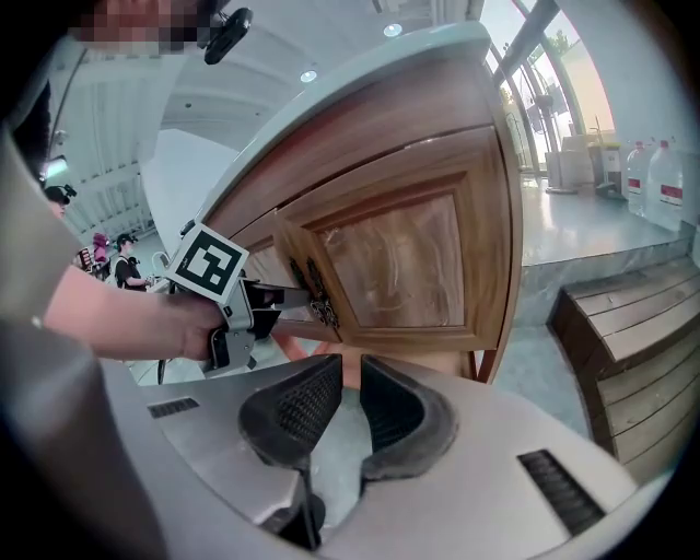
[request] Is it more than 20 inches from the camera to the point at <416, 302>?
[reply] No.
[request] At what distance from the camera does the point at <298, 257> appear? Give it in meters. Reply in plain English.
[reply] Relative to the camera, the point at <298, 257> sits at a depth of 0.255 meters.
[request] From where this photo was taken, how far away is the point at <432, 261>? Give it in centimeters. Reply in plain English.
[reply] The depth of the point at <432, 261> is 18.4 centimeters.
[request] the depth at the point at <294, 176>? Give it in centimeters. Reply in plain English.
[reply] The point at <294, 176> lies at roughly 18.8 centimeters from the camera.
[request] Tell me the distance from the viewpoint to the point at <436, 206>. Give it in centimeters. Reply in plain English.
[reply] The point at <436, 206> sits 15.2 centimeters from the camera.
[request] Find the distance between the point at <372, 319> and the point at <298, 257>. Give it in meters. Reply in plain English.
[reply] The Euclidean distance from the point at <372, 319> to the point at <298, 257> measures 0.160 meters.
